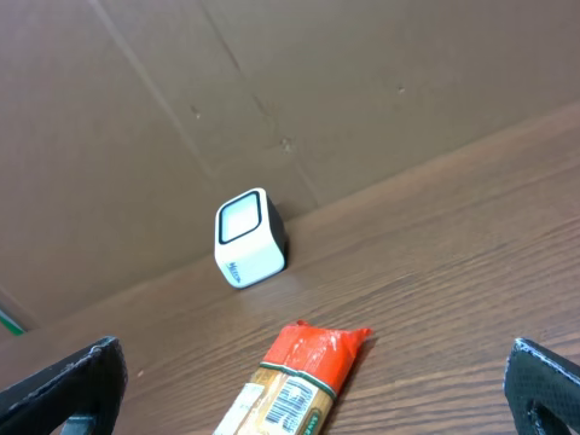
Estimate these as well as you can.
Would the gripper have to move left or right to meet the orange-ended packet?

Left

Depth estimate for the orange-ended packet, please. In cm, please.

29.4 centimetres

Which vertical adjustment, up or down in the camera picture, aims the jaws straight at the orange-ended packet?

Down

